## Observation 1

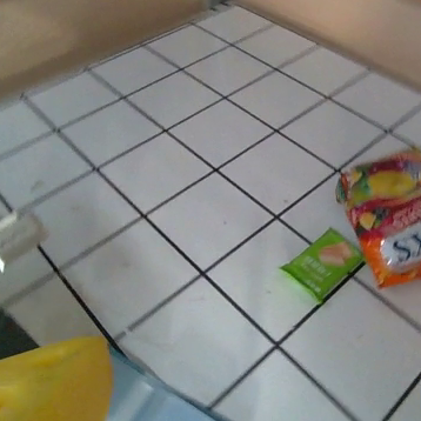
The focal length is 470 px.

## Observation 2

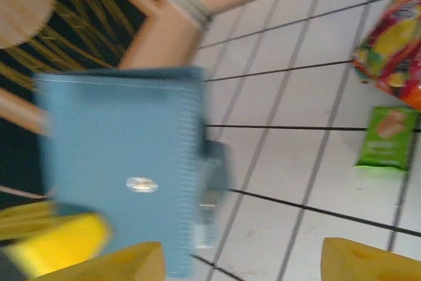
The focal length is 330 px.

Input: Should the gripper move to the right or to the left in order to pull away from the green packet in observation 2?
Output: left
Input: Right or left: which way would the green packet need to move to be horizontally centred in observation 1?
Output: left
